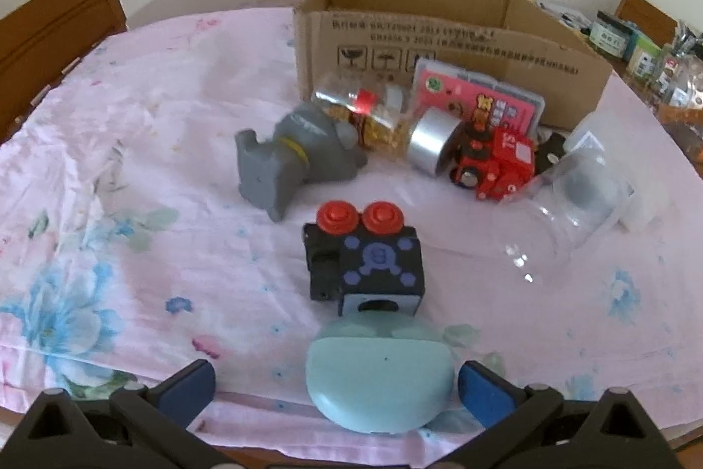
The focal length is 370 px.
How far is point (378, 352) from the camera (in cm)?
14.2
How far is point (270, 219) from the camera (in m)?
0.200
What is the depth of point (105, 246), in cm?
18.4
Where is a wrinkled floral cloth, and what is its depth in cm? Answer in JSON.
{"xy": [109, 254], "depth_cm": 18.2}
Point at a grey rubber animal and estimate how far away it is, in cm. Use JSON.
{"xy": [312, 147], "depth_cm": 18.9}
